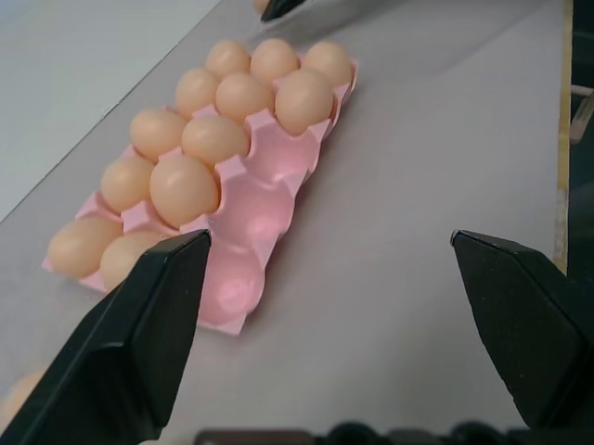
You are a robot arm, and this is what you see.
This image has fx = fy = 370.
the smooth egg @ (211, 138), width
(a) 6.7 centimetres (b) 4.2 centimetres
Answer:
b
Quick check: width of the pale orange-tan oval egg @ (303, 96)?
(a) 6.4 centimetres (b) 4.2 centimetres (c) 9.6 centimetres (d) 2.8 centimetres
Answer:
b
What's the spatial distance between the smooth egg @ (211, 138) and the pink carton @ (261, 183)?
(a) 11.2 centimetres (b) 4.3 centimetres (c) 18.1 centimetres (d) 6.9 centimetres
Answer:
b
